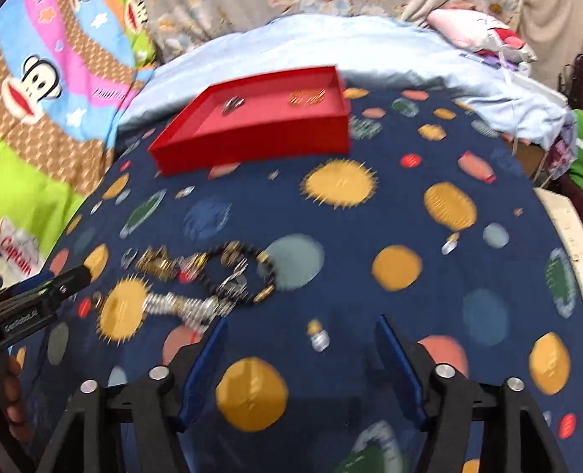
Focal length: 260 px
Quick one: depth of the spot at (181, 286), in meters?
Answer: 0.203
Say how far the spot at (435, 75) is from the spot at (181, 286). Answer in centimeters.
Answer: 55.2
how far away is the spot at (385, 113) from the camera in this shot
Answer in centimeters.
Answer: 33.6
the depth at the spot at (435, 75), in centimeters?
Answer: 38.9
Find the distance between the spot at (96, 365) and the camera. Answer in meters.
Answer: 0.162
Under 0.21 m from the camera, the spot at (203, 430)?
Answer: Yes.
